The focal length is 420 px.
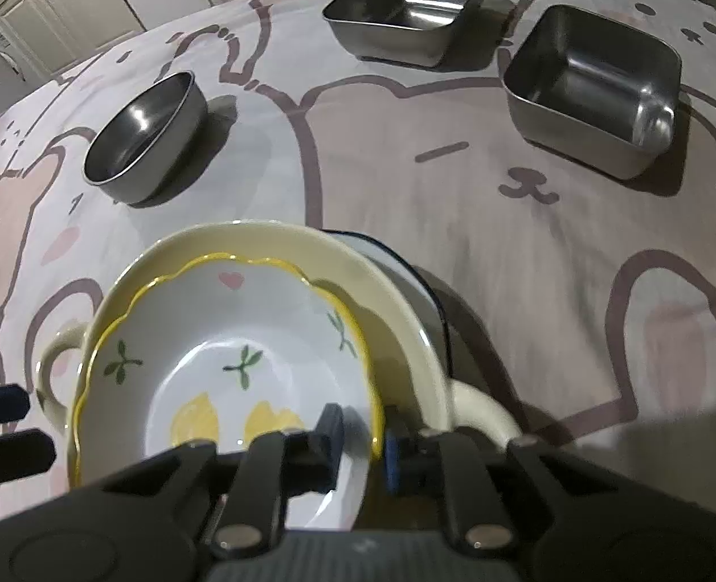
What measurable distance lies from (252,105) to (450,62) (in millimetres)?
162

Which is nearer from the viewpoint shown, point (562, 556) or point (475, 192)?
point (562, 556)

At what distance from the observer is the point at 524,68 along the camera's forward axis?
23.4 cm

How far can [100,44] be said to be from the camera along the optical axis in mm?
1895

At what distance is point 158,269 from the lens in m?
0.19

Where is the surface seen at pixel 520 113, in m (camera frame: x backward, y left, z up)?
(-0.219, -0.094, 0.105)

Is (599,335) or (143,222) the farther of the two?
(143,222)

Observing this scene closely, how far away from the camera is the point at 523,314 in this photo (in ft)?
0.67

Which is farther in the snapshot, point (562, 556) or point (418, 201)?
point (418, 201)

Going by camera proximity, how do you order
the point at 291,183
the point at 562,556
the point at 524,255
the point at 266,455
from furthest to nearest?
the point at 291,183 → the point at 524,255 → the point at 266,455 → the point at 562,556

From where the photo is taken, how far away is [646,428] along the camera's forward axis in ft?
0.55

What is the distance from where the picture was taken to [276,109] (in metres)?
0.31

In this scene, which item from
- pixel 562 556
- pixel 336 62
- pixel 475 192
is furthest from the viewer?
pixel 336 62

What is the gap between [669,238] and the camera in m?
0.20

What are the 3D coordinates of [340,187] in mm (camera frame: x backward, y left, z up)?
(-263, 11, 66)

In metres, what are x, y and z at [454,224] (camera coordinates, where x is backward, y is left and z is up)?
(-0.234, -0.054, 0.038)

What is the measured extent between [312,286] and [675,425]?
0.19m

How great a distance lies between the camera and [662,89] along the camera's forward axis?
223 millimetres

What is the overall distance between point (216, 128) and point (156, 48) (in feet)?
0.79

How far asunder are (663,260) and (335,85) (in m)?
0.26

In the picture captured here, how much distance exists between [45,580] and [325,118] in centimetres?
30.6

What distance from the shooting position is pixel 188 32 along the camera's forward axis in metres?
0.42

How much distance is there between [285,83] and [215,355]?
0.787ft
